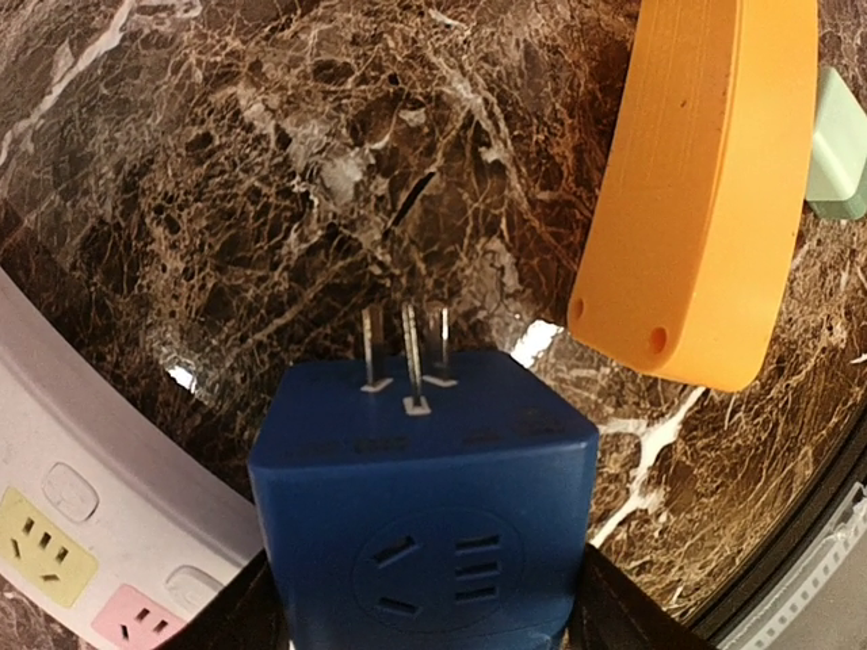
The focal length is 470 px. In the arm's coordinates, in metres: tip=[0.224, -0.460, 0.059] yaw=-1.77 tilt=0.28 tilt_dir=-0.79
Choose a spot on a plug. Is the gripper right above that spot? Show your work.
Plug: at (423, 500)
Going straight down, the gripper lands at: (433, 573)
Gap right in the picture ≈ -0.004 m
Gap up in the picture ≈ 0.031 m
Picture right, in the arm's axes = (cos(yaw), sin(yaw)) = (cos(-1.77), sin(-1.77)) = (-0.198, -0.980)
Picture up, in the arm's axes = (-sin(yaw), cos(yaw)) = (0.980, -0.198)
Move = gap right * picture right + gap up * picture up = -0.004 * (-0.198, -0.980) + 0.031 * (0.980, -0.198) = (0.031, -0.002) m
New position = tip + move = (0.224, -0.460) + (0.031, -0.002) = (0.255, -0.462) m
Length of the move = sqrt(0.031^2 + (-0.002)^2) = 0.031 m
Lined up (within 0.02 m)? 0.031 >= 0.02, so no
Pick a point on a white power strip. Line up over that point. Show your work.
White power strip: at (122, 535)
Going straight down, the gripper lands at: (433, 573)
Gap right in the picture ≈ -0.078 m
Gap up in the picture ≈ 0.003 m
Picture right, in the arm's axes = (cos(yaw), sin(yaw)) = (cos(-1.77), sin(-1.77)) = (-0.198, -0.980)
Picture up, in the arm's axes = (-sin(yaw), cos(yaw)) = (0.980, -0.198)
Move = gap right * picture right + gap up * picture up = -0.078 * (-0.198, -0.980) + 0.003 * (0.980, -0.198) = (0.018, 0.076) m
New position = tip + move = (0.224, -0.460) + (0.018, 0.076) = (0.242, -0.384) m
Length of the move = sqrt(0.018^2 + 0.076^2) = 0.078 m
Lined up to begin with (within 0.02 m)? 0.078 >= 0.02, so no
